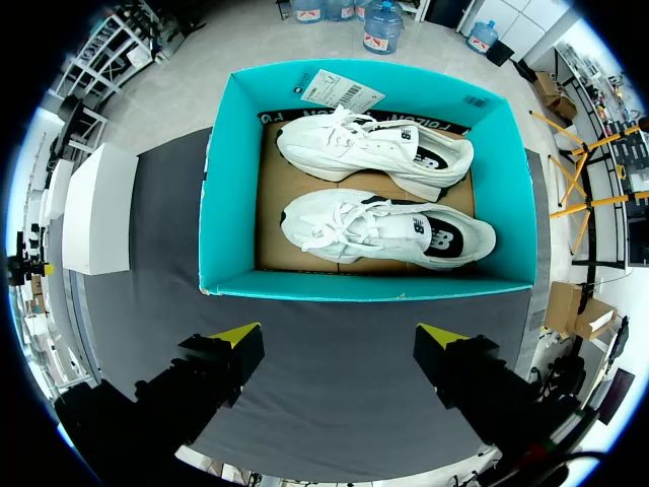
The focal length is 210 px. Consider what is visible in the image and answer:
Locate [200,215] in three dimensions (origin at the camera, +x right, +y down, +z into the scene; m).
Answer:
(-0.144, -0.035, 0.185)

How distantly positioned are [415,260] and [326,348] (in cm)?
21.8

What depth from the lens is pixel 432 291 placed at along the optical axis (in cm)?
20.2

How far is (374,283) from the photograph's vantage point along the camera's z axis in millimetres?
256

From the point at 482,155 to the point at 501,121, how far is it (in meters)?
0.082

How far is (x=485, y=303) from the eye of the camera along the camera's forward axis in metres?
0.343

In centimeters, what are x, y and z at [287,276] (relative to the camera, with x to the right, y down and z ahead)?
(-7.2, 3.7, 28.7)

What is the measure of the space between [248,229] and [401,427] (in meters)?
0.521

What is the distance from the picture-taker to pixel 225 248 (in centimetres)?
23.8

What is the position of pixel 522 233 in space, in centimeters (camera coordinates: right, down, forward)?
(25.1, -2.2, 21.2)

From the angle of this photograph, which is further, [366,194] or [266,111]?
[266,111]

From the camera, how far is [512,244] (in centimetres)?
23.4

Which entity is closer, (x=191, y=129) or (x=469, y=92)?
(x=469, y=92)

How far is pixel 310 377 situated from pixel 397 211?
12.82 inches

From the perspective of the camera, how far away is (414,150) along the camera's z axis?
0.233 m

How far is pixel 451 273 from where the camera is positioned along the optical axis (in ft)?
1.057

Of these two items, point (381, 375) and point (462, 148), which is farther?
point (381, 375)

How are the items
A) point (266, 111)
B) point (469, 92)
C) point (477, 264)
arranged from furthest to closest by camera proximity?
1. point (477, 264)
2. point (266, 111)
3. point (469, 92)

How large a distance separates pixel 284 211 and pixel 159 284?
0.352 m

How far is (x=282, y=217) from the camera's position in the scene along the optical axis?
0.960ft

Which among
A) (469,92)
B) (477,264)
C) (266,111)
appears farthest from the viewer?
(477,264)

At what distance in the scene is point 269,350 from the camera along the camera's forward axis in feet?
1.127

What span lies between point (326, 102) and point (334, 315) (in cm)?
34.6
